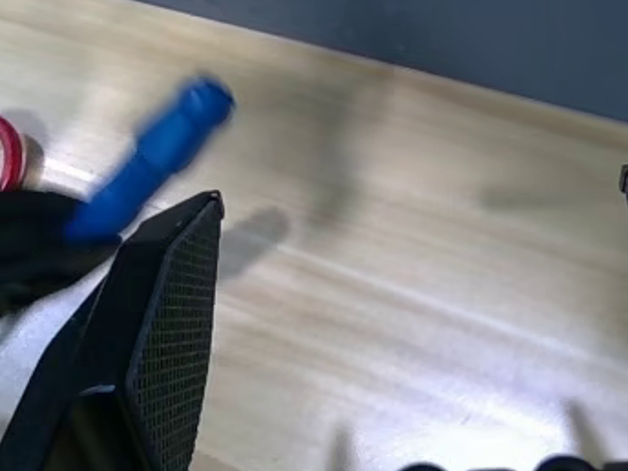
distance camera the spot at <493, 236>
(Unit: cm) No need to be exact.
The depth is 25 cm.
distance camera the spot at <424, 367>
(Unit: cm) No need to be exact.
The depth is 23 cm.
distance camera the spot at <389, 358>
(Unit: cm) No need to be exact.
The depth is 23 cm.
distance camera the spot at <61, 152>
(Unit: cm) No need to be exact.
The depth is 30 cm.
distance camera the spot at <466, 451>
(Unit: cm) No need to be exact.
The depth is 22 cm.
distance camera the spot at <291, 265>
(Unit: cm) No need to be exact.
The depth is 26 cm.
